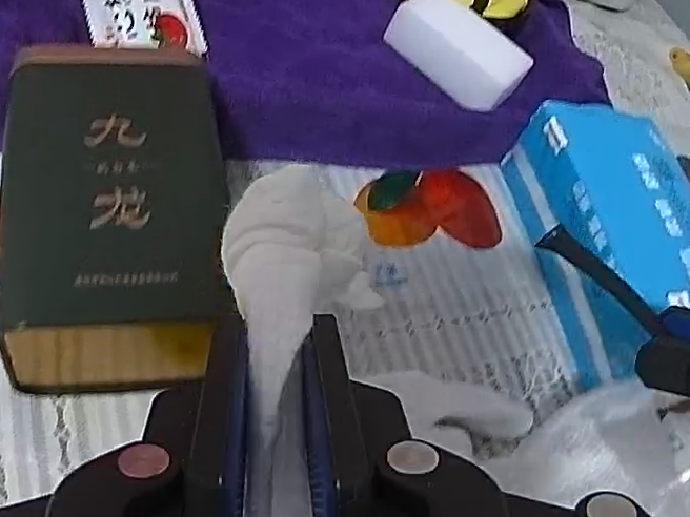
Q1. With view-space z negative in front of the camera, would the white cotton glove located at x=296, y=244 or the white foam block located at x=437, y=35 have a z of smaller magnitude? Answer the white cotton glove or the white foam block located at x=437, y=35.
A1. the white cotton glove

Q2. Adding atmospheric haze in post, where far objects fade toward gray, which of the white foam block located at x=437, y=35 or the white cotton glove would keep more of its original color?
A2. the white cotton glove

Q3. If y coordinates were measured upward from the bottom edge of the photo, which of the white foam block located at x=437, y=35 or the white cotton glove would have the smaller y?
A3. the white cotton glove

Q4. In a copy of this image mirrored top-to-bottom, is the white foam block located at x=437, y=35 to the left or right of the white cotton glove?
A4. right

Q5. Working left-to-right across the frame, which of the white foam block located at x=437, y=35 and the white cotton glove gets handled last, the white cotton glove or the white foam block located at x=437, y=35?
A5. the white foam block

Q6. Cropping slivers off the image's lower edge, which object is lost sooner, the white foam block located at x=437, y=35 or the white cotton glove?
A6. the white cotton glove

